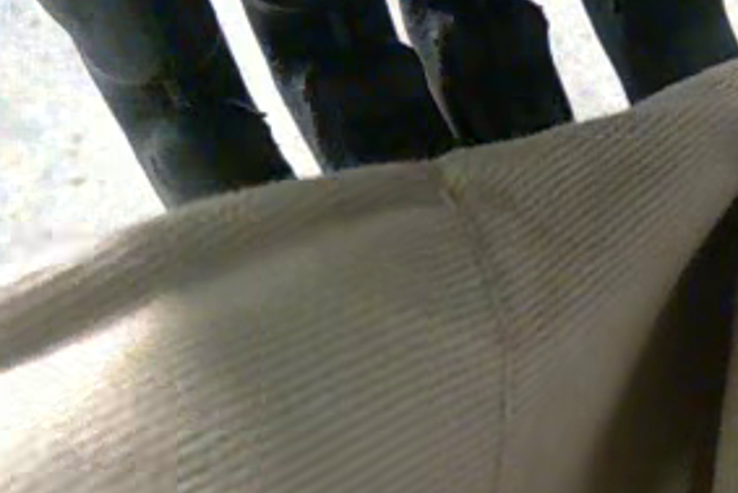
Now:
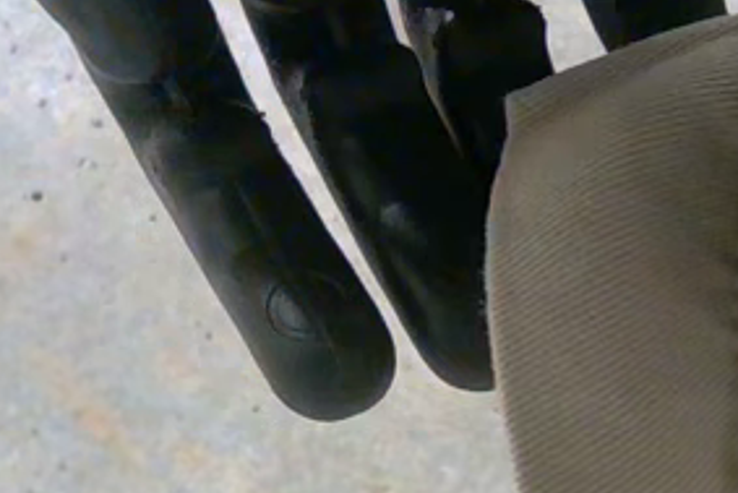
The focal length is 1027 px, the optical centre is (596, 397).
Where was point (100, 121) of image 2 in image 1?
hidden
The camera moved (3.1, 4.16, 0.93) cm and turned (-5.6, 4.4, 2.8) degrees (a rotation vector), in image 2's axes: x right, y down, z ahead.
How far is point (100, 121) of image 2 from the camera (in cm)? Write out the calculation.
Match in image 1: hidden, so can't triangulate
Depth ~ 72.4 cm
